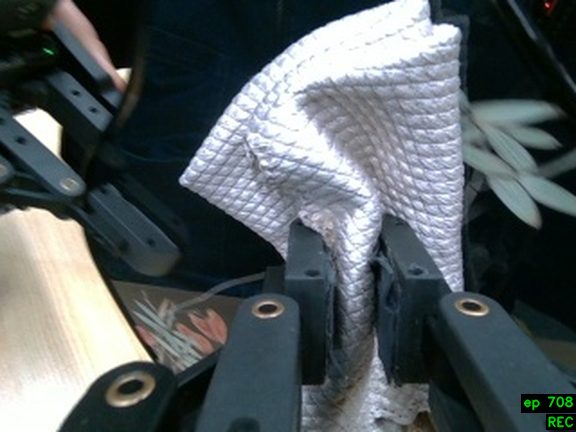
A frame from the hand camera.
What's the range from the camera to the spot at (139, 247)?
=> roughly 0.160 m
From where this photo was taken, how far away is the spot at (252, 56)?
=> roughly 0.111 m
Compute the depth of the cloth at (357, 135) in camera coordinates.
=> roughly 0.085 m
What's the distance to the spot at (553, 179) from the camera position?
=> roughly 0.088 m
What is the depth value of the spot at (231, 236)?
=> roughly 0.144 m
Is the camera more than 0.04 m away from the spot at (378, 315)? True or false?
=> true
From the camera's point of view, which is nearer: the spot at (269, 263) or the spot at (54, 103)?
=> the spot at (269, 263)
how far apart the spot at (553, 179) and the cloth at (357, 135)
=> roughly 0.048 m
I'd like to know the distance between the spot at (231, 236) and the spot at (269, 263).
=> roughly 0.017 m
